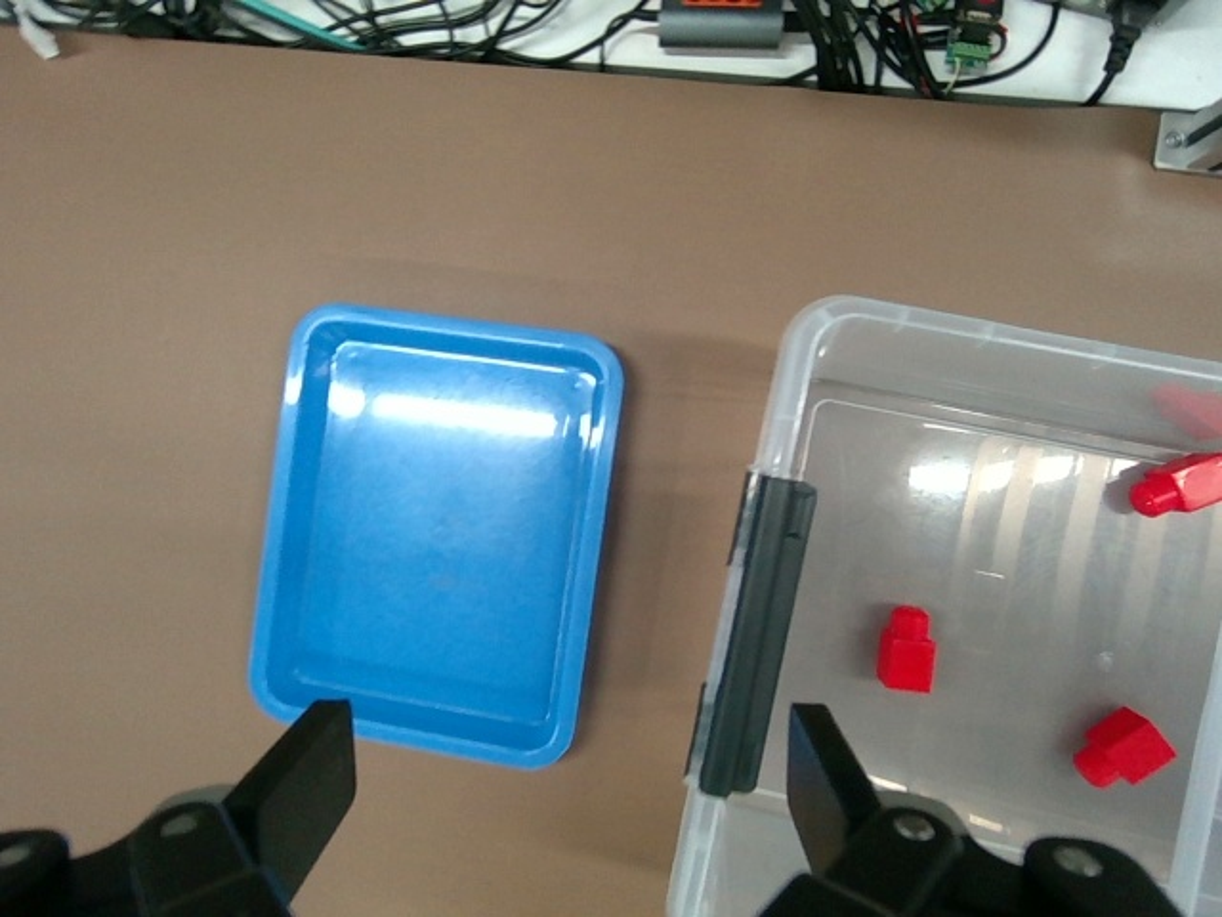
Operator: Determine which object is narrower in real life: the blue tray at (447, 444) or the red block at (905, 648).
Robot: red block
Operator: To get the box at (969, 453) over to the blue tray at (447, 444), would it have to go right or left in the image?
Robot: left
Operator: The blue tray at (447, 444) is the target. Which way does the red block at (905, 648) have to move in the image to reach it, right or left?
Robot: left
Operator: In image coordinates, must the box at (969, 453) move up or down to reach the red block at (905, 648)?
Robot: down
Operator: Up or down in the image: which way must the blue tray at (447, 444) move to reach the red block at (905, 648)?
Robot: down
